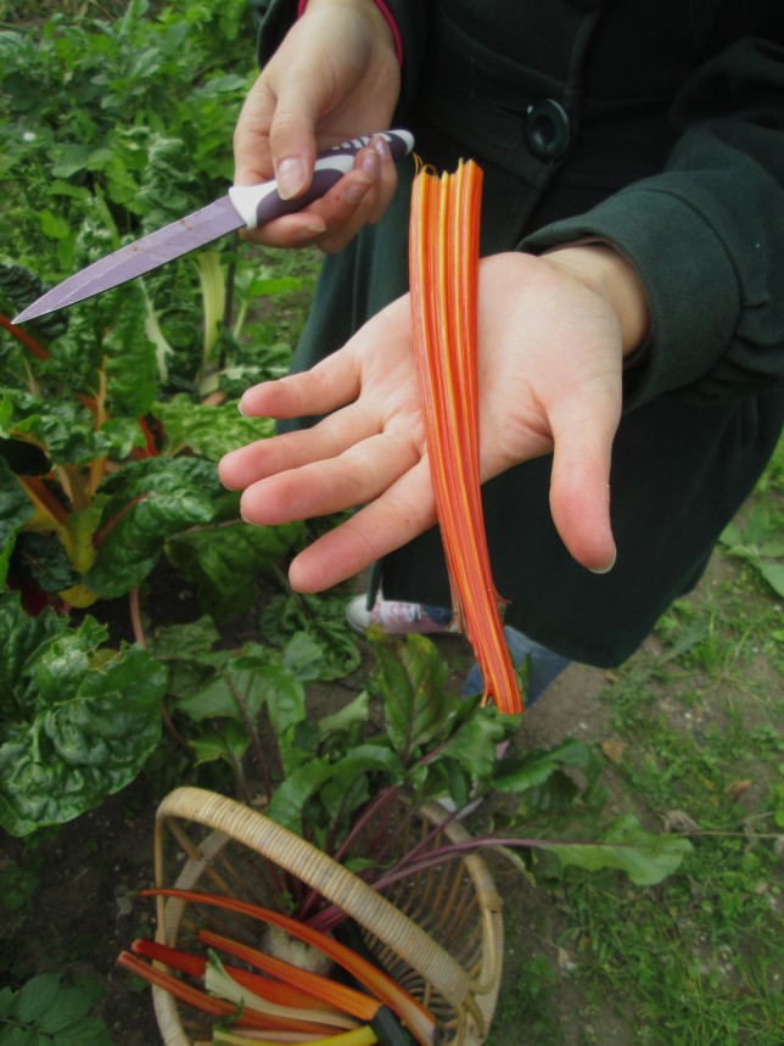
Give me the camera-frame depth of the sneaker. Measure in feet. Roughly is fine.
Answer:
About 4 feet.
